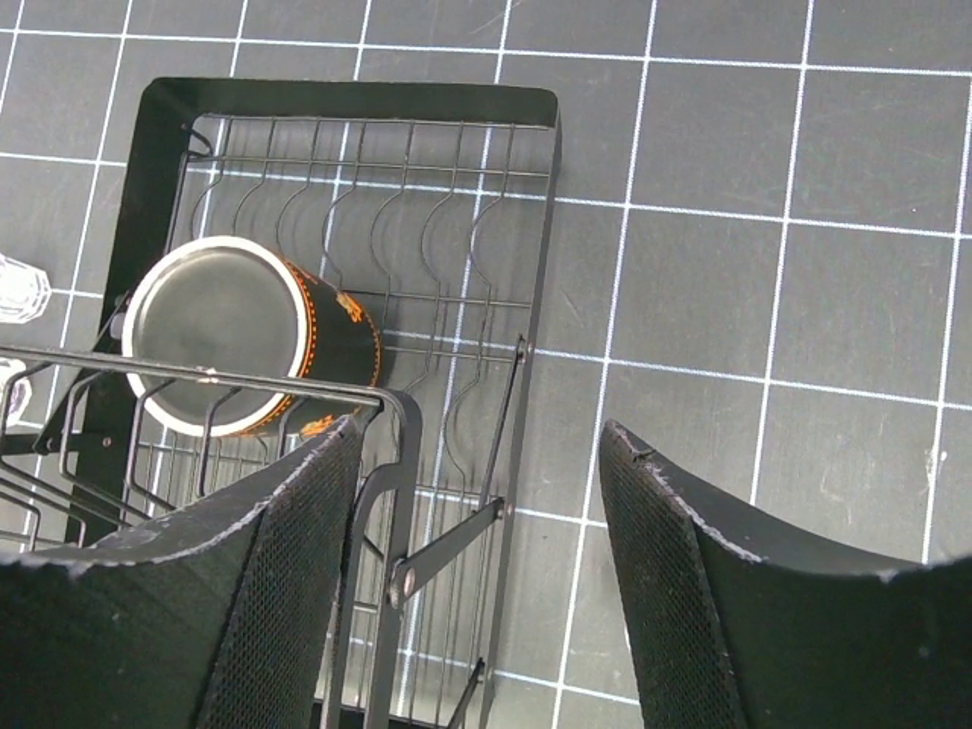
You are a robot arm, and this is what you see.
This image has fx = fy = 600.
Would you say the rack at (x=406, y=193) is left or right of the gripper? Left, I think.
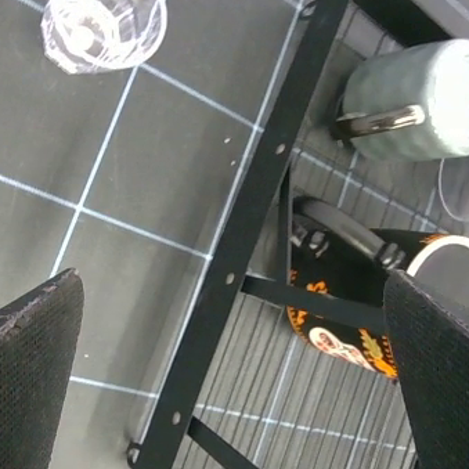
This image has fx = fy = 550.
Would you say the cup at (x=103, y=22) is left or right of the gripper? Left, I think.
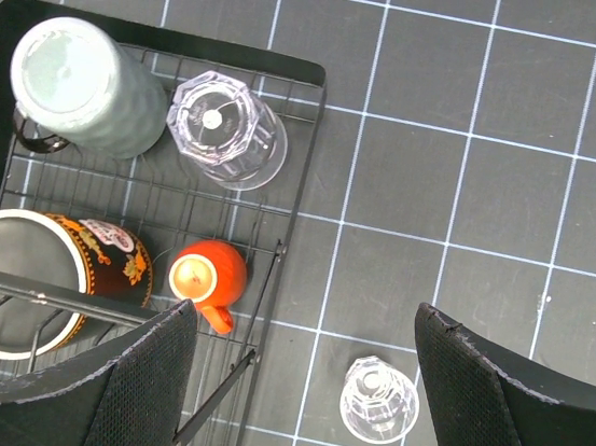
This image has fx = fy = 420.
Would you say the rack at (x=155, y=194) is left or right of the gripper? Left, I think.
